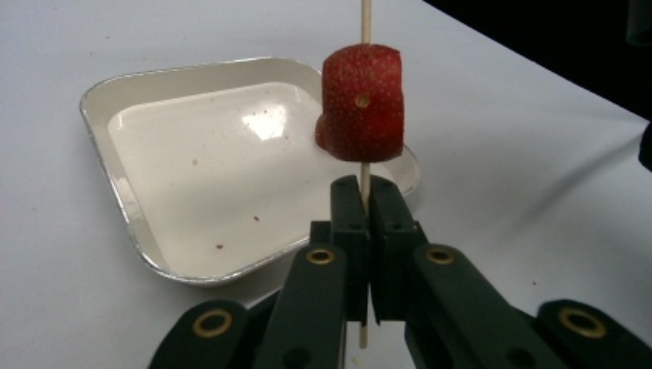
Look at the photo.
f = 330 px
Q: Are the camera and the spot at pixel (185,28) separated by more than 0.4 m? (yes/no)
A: no
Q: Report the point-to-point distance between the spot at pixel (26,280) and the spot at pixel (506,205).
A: about 0.245 m
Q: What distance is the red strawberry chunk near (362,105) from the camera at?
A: about 0.077 m
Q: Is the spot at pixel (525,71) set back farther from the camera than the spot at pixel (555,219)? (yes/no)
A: yes
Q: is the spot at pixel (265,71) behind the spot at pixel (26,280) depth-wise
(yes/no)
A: yes
